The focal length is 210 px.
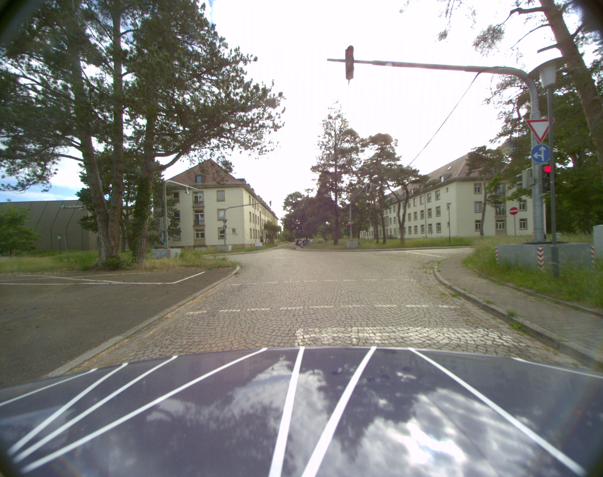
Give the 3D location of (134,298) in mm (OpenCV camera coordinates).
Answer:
(-5146, 1750, 6464)

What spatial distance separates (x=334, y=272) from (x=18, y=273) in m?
16.8

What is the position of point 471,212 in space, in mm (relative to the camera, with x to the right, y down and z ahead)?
(31875, -5244, 39949)

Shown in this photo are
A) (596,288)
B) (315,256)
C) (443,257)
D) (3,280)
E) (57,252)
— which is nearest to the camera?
(596,288)

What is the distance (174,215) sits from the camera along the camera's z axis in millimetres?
37348

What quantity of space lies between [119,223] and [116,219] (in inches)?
13.3

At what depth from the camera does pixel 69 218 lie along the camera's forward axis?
39.0 metres

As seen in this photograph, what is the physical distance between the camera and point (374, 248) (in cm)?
2676

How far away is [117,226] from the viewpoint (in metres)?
11.8

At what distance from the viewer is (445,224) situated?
43.3 metres

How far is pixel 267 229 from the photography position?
60406 millimetres

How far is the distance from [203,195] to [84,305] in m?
42.3

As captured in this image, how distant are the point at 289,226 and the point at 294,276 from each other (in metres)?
38.2

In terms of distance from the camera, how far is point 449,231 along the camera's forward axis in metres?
42.2

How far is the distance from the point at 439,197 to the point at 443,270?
43263mm

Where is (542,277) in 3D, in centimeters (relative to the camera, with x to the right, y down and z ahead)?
(594, 90, 524)

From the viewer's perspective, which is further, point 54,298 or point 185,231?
point 185,231

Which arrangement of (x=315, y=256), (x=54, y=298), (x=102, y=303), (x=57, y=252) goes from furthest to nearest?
(x=57, y=252)
(x=315, y=256)
(x=54, y=298)
(x=102, y=303)

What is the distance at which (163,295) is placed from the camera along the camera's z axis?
6.88m

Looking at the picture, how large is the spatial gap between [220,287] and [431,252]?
19.1m

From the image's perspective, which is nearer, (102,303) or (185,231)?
(102,303)

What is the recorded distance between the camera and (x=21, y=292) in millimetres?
7190

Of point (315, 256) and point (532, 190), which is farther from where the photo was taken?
point (315, 256)
